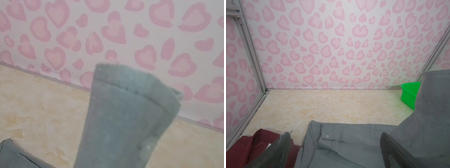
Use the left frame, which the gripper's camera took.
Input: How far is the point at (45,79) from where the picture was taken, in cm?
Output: Around 68.4 centimeters.
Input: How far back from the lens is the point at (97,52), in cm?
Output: Close to 65.2 centimeters.
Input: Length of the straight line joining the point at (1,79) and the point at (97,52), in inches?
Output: Approximately 11.8 inches.
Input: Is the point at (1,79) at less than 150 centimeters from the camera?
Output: Yes
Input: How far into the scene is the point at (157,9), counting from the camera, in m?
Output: I'd estimate 0.567 meters.
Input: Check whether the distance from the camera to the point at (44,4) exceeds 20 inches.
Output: Yes
